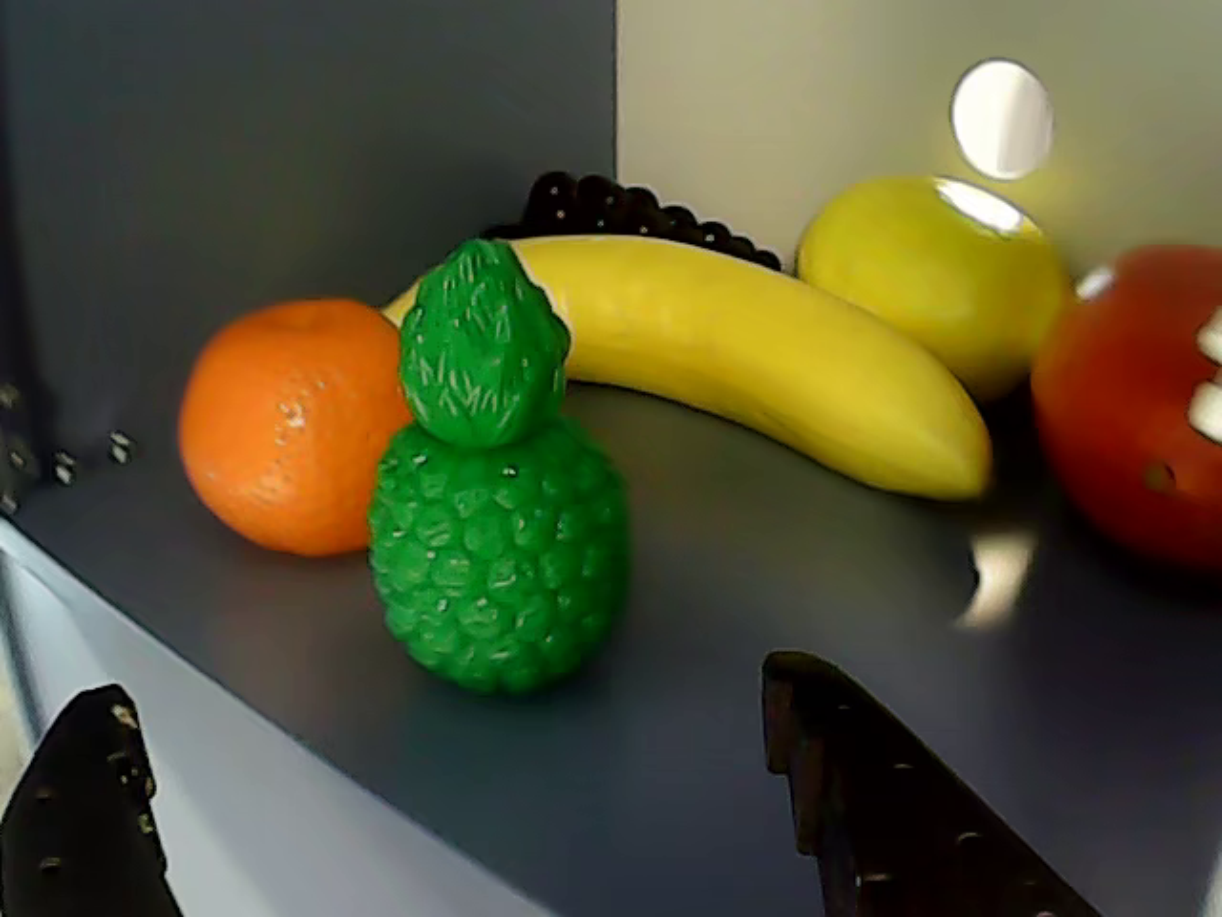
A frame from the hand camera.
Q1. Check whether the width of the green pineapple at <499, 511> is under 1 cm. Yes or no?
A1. no

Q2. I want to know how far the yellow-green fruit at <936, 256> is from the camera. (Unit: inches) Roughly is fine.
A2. approximately 11 in

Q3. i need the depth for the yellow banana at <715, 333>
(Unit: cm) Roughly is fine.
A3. approximately 28 cm

